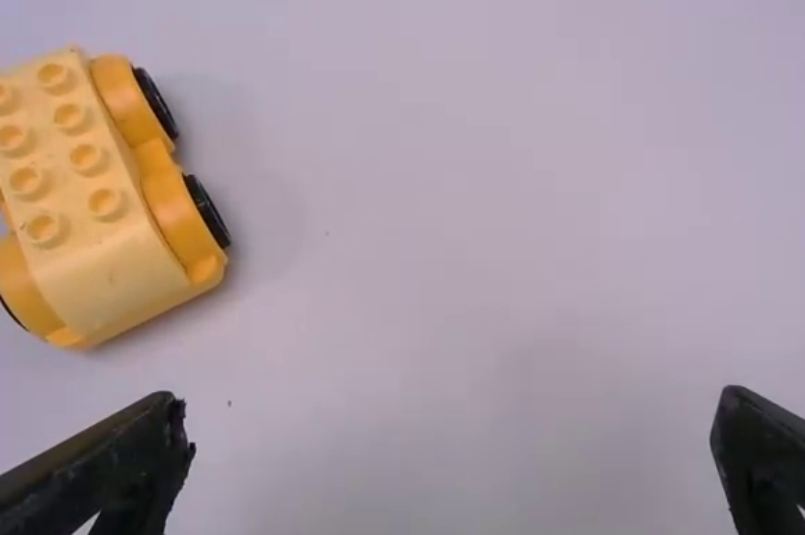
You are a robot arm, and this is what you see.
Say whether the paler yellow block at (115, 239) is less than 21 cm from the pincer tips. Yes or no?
yes
